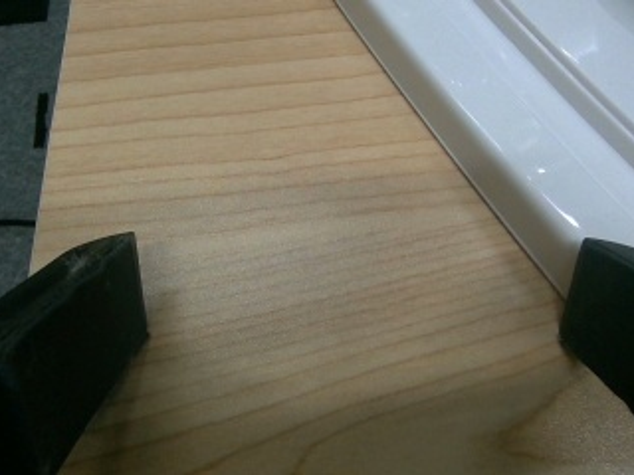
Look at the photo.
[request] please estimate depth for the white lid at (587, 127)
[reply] Around 0.115 meters.
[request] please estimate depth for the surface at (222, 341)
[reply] Around 0.095 meters.
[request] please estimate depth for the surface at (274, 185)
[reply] Around 0.112 meters.
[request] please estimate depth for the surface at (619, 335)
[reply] Around 0.072 meters.
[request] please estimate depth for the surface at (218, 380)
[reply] Around 0.091 meters.
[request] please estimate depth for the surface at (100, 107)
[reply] Around 0.121 meters.
